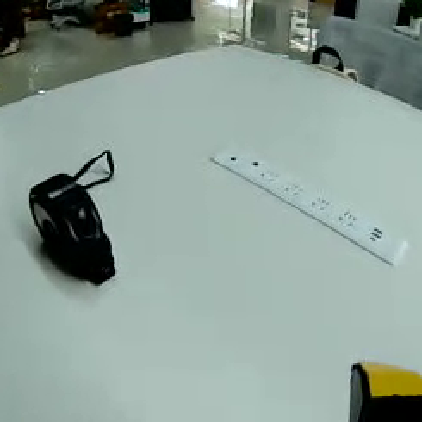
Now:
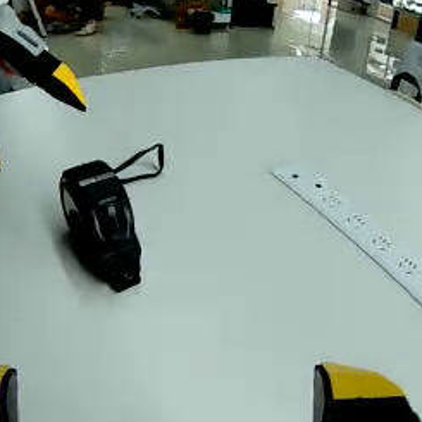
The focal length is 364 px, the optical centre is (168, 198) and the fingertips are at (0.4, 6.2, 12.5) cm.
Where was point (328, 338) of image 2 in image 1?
[290, 300]
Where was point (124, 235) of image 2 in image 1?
[95, 234]
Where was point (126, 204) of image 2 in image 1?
[92, 206]
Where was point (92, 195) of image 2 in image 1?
[62, 203]
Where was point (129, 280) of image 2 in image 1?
[107, 272]
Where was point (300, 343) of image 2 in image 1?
[268, 311]
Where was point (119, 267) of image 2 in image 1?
[96, 263]
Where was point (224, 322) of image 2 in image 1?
[195, 297]
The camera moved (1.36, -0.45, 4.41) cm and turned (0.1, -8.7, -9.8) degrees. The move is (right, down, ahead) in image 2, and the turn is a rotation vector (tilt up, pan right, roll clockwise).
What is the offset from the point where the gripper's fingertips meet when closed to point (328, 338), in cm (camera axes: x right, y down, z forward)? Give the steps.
Same point in image 1: (290, 300)
Lens distortion: too large to triangulate
Estimated depth ≈ 26.8 cm
Right of the camera ≈ 13.3 cm
Down from the camera ≈ 11.8 cm
From the fingertips = (right, down, depth) - fingertips = (13.3, 11.8, 26.8) - (0.4, 6.2, 12.5) = (12.9, 5.6, 14.3) cm
Between the fingers? no
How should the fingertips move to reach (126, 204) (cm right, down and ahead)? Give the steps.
Same point in image 1: (92, 206)
Lens distortion: too large to triangulate
Estimated depth ≈ 29.2 cm
Right of the camera = (x - centre x) * depth / focal length = (126 - 168) * 29.2 / 364 = -3.4 cm
Down from the camera = (y - centre y) * depth / focal length = (204 - 198) * 29.2 / 364 = 0.5 cm
From the fingertips = (right, down, depth) - fingertips = (-3.4, 0.5, 29.2) - (0.4, 6.2, 12.5) = (-3.8, -5.7, 16.7) cm
Between the fingers? no
